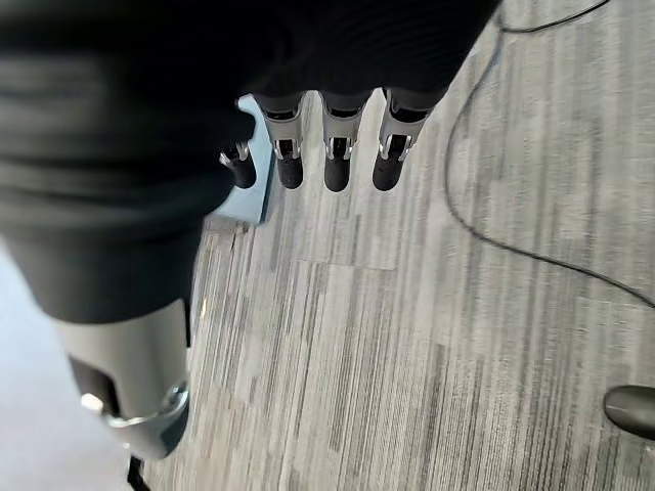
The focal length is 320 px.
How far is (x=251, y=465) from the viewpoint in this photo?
0.941m

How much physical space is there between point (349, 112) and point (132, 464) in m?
1.647

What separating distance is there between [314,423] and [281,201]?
2.055 feet

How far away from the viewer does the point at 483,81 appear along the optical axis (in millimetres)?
652

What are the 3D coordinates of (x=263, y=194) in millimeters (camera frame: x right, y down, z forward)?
(-149, -199, 1008)

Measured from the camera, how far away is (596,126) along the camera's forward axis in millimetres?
528

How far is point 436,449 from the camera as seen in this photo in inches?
24.63

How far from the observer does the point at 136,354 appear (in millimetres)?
62

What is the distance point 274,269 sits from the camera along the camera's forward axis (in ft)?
3.217

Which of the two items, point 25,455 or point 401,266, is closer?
point 401,266

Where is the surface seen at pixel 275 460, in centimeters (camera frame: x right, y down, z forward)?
(-9.7, 54.7, 88.4)

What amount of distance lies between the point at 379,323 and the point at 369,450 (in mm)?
275

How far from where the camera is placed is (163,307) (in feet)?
0.203

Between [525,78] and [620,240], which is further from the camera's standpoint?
[525,78]

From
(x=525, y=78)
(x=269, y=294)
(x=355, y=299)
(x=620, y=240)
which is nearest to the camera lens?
(x=620, y=240)

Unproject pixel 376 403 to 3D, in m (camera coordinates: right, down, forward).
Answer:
(0.142, 0.319, 0.719)

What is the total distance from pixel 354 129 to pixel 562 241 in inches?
21.87

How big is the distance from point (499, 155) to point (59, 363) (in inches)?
55.37

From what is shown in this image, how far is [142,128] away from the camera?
48 millimetres

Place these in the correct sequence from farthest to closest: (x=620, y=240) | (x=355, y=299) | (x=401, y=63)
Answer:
1. (x=355, y=299)
2. (x=620, y=240)
3. (x=401, y=63)

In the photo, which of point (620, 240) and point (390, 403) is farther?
point (390, 403)

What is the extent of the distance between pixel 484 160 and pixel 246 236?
725mm

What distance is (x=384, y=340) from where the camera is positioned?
2.373 feet
